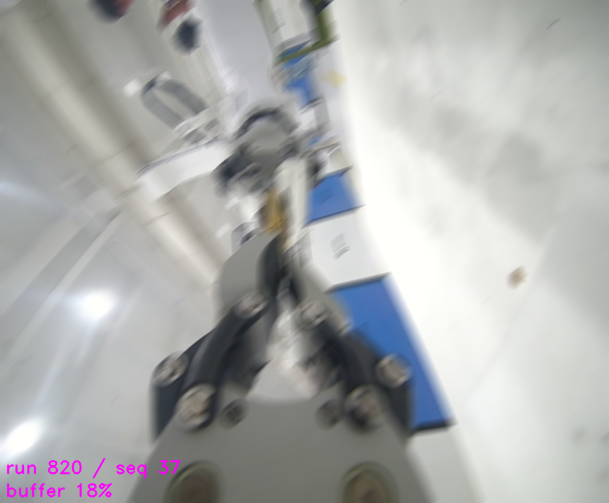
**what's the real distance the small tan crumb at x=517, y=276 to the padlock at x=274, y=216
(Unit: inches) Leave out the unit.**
7.2

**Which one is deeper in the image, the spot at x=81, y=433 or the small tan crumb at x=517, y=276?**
spot at x=81, y=433

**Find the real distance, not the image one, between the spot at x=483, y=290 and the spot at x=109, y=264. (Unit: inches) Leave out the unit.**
150.0

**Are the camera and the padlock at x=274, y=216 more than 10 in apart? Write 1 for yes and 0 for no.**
0

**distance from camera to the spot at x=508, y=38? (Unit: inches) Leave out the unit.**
4.3

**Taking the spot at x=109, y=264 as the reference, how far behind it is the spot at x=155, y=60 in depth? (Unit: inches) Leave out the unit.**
35.7

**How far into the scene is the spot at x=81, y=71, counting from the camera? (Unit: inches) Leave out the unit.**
113.7

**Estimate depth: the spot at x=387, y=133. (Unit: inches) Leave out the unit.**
13.6

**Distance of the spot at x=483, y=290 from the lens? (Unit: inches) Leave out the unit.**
8.0

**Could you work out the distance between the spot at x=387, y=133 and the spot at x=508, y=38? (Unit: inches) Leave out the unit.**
9.7

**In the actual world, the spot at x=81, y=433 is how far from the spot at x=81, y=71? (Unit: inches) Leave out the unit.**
183.7

